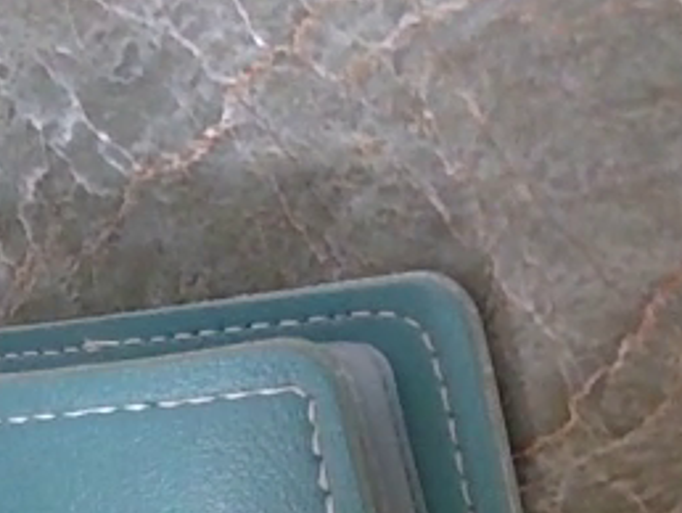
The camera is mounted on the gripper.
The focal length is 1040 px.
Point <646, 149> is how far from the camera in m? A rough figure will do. Around 0.08 meters.
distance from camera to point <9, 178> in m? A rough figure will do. Around 0.12 meters.
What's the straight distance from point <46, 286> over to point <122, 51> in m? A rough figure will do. Around 0.03 meters.
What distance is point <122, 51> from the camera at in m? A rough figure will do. Around 0.10 meters.
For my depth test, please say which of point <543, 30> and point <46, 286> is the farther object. Point <46, 286>.
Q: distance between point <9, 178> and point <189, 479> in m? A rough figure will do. Around 0.04 meters.
